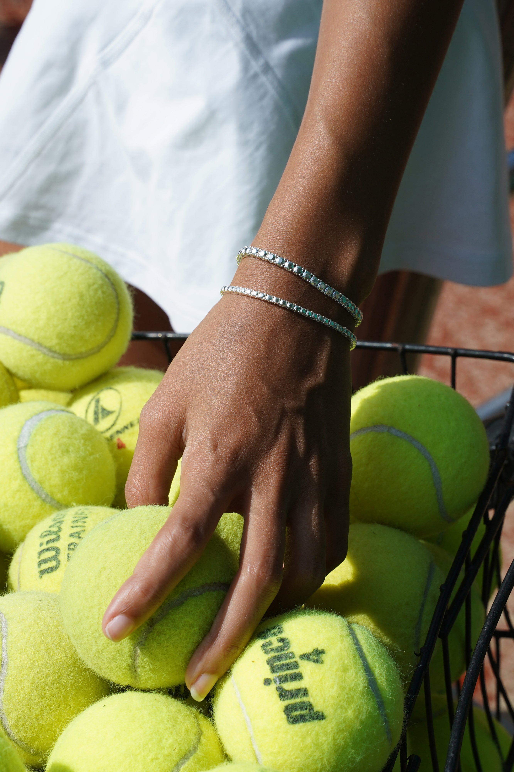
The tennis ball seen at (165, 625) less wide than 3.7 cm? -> No
